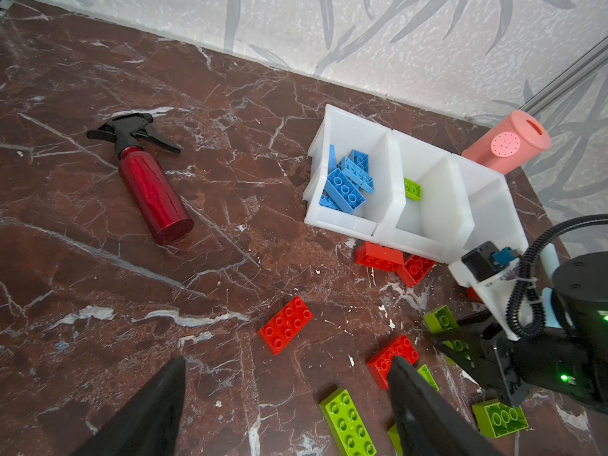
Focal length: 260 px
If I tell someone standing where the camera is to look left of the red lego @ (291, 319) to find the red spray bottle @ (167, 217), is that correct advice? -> yes
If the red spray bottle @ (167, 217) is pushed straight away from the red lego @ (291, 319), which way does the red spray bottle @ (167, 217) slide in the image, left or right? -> left
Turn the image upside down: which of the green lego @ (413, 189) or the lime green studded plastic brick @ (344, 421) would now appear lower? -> the green lego
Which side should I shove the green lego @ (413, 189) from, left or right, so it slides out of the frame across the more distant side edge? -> right
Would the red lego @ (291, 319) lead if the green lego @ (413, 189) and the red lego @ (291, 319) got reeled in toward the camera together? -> yes
